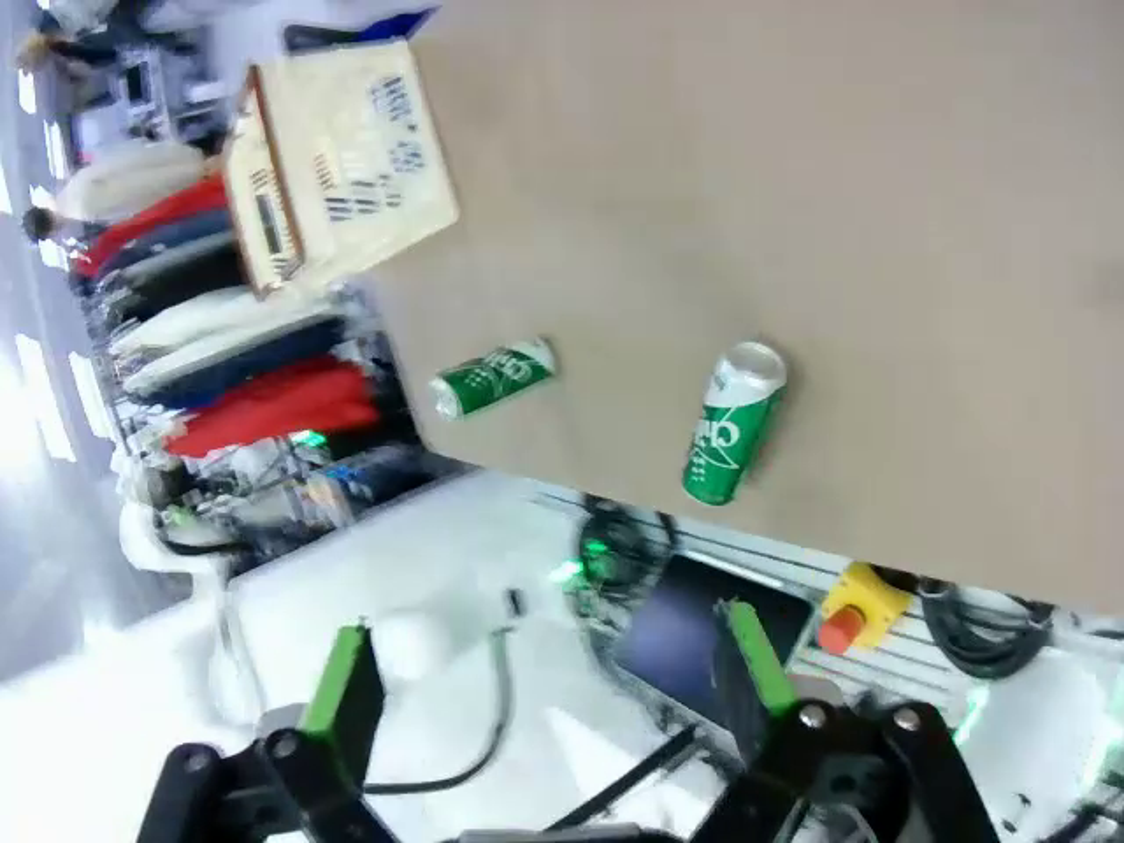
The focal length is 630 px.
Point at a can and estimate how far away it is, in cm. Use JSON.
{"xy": [750, 376], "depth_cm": 42.5}
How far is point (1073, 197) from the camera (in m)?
0.23
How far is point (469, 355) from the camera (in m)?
0.85
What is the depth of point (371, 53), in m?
0.63
